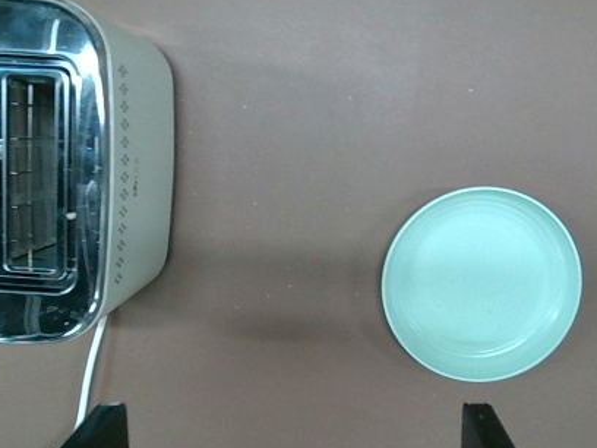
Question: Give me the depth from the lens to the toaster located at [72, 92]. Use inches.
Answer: Its depth is about 15.3 inches.

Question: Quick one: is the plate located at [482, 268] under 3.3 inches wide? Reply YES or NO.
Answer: NO

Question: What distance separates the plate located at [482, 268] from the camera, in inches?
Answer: 22.8 inches, roughly.

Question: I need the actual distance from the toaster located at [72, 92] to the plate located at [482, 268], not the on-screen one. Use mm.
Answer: My estimate is 408 millimetres.

